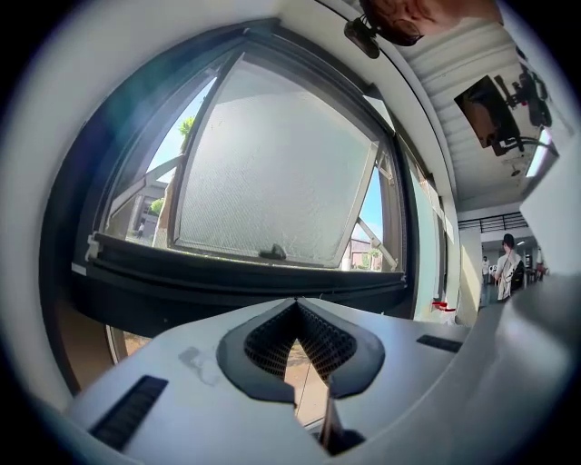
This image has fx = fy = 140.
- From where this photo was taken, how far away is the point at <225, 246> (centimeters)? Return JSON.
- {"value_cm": 49.5}
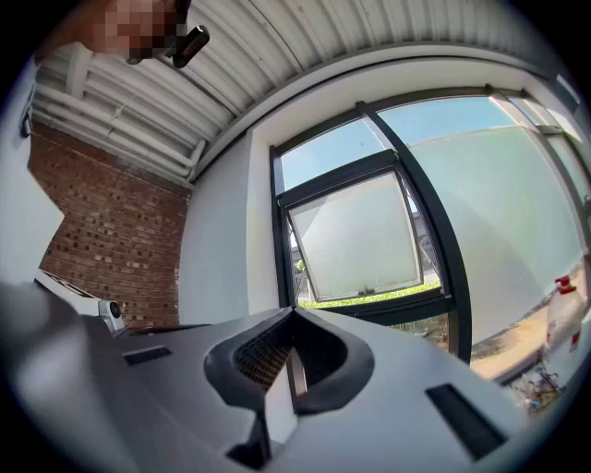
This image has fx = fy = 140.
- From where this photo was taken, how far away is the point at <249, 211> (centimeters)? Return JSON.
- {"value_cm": 76.8}
